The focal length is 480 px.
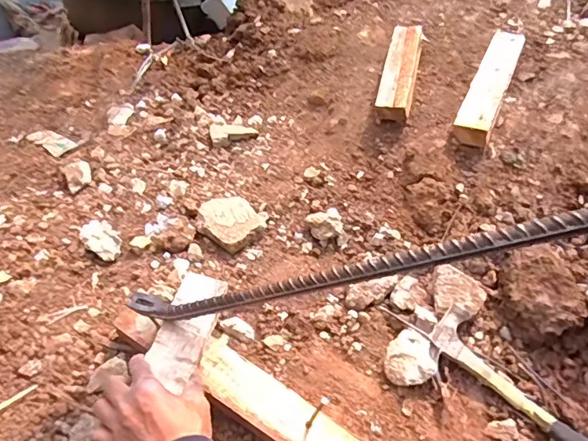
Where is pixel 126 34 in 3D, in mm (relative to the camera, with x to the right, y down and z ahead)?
(-525, -583, 1506)

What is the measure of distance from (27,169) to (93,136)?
139 mm

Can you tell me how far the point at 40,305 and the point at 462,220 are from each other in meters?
0.633

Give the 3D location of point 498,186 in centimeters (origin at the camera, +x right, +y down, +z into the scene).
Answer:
(33.6, -5.6, 79.1)

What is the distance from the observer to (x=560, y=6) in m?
1.049

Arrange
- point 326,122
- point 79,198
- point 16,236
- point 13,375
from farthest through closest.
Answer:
point 326,122, point 79,198, point 16,236, point 13,375

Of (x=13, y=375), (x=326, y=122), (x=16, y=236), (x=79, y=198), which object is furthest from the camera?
(x=326, y=122)

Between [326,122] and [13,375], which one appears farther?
[326,122]

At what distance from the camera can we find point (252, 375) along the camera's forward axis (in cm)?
58.6

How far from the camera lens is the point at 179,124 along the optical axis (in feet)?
3.133

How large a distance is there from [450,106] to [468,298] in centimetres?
38.8

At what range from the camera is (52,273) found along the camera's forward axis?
27.11 inches

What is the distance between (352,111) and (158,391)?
637mm

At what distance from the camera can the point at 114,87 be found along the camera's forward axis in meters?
1.080

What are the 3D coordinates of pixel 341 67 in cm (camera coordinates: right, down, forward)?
(10.0, -32.1, 100.6)

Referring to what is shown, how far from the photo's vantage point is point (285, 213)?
31.30 inches

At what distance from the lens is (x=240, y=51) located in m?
1.101

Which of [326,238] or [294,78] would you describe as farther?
[294,78]

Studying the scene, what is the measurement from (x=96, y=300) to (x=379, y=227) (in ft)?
1.454

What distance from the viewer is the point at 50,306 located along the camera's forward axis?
25.65 inches

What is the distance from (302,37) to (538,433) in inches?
33.16

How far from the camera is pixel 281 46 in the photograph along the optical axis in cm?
106.4

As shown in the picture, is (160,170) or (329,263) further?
(160,170)
